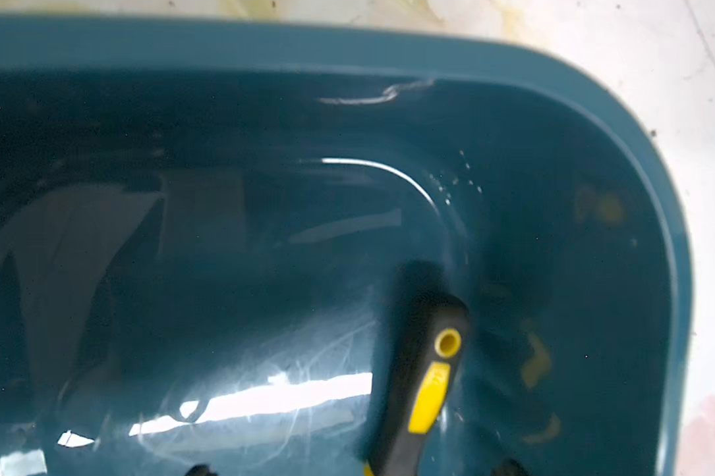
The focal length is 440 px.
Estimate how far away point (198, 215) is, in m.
0.116
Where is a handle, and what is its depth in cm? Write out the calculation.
Pixel: (431, 348)
Edges: (389, 388), (442, 406)
Span in pixels = sqrt((442 - 389)**2 + (406 - 388)**2) = 56 px
True span ~ 1.6 cm
Distance from the camera = focal length * true span / span in pixels = 440 * 1.6 / 56 = 12.6 cm
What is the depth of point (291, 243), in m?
0.125
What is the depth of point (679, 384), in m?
0.089
